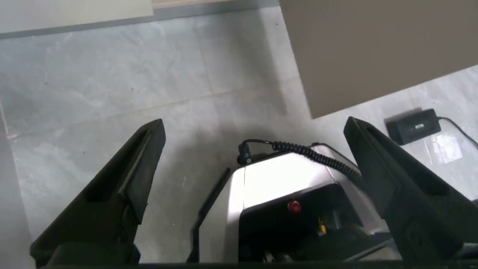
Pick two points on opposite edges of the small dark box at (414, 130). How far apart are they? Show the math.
Actual span ~ 9.4 cm
Endpoints: (409, 115), (418, 139)
Span in the image = sqrt((418 - 409)**2 + (139 - 115)**2) = 26 px
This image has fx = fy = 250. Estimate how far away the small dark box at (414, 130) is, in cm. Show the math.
Depth = focal length * actual span / span in the image = 250 * 9.4 / 26 = 90.4 cm
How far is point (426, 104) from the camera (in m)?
0.996
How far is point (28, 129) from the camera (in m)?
0.659
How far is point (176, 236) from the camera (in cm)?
72.3
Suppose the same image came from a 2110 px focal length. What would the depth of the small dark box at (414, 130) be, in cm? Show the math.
Depth = focal length * actual span / span in the image = 2110 * 9.4 / 26 = 762.8 cm
